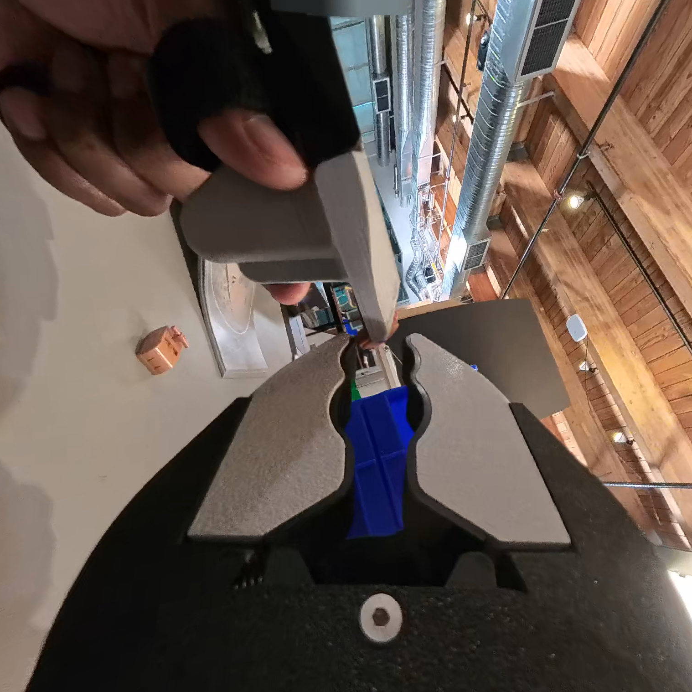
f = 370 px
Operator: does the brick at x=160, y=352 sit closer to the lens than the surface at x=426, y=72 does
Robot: yes
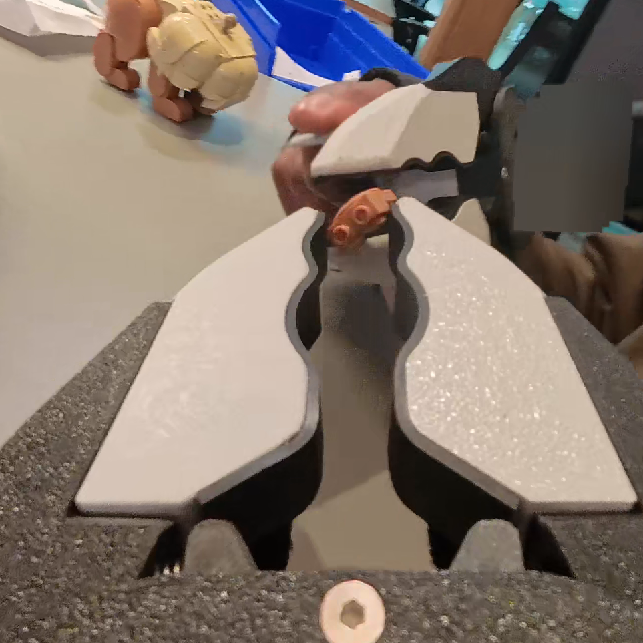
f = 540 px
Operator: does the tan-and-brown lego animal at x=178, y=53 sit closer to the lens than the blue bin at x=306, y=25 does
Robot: yes
